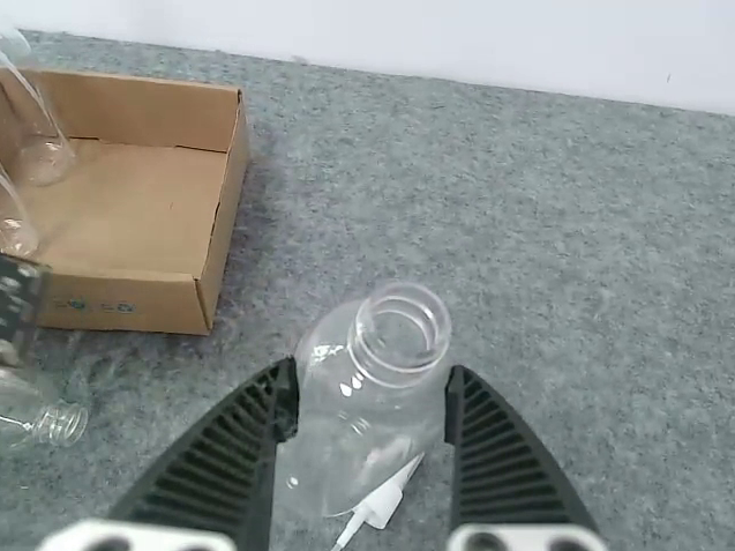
At what distance from the camera does the surface at [316, 92] appear?
a) 71.6cm
b) 44.9cm
c) 28.1cm
d) 17.6cm
b) 44.9cm
The surface at [67, 498] vs the surface at [639, 119]: is the first one farther from the camera?
a) No
b) Yes
a) No
Estimate how far the surface at [316, 92] lies from the surface at [67, 498] in the physical scene.
a) 144.1cm
b) 70.5cm
c) 34.5cm
c) 34.5cm
Estimate depth: the surface at [162, 493].
a) 14.5cm
b) 8.3cm
b) 8.3cm
Compared with the surface at [635, 308], is the surface at [697, 61] closer to the camera?
a) Yes
b) No
b) No
From where this photo was taken, how far away is the surface at [621, 239]?
a) 8.1cm
b) 3.8cm
c) 17.6cm
d) 38.0cm
d) 38.0cm
